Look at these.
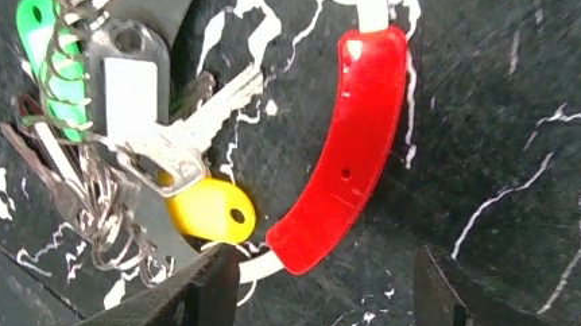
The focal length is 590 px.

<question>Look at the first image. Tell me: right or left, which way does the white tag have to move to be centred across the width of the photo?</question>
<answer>right</answer>
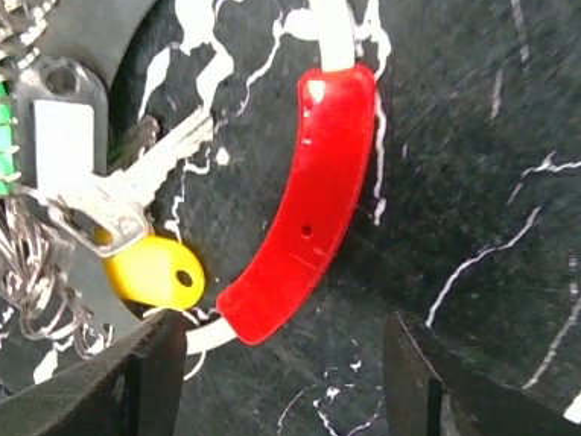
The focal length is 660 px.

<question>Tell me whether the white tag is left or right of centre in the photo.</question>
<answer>left</answer>
